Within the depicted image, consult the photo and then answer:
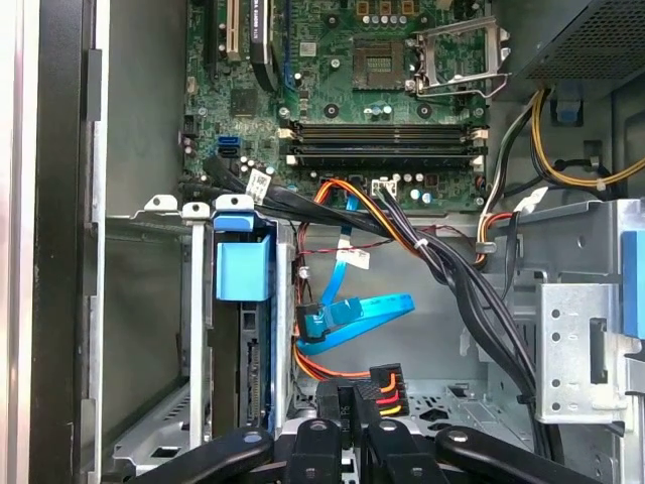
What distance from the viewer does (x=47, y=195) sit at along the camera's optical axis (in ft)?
0.547

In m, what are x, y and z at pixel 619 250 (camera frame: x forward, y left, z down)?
(0.173, -0.131, 0.002)

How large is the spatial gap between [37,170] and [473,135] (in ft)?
0.913

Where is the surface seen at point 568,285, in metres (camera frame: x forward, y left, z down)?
(0.171, -0.107, 0.017)

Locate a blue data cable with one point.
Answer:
[348, 316]

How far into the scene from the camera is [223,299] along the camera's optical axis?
0.181 metres

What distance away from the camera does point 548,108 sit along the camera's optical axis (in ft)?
1.077

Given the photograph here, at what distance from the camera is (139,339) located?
250mm

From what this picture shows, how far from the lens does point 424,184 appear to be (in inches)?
12.27

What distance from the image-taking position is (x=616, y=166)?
32.4cm

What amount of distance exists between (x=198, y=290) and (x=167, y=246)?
0.135m

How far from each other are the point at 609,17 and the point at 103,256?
28.6 cm

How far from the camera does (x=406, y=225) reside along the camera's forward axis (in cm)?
26.4

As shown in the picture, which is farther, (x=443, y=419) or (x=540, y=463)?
(x=443, y=419)

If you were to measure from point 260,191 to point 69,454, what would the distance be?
0.164 metres

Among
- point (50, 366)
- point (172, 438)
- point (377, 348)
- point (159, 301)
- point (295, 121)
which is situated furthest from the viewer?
point (377, 348)

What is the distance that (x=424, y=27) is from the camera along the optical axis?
1.054 feet

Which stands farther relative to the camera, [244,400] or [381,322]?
[381,322]
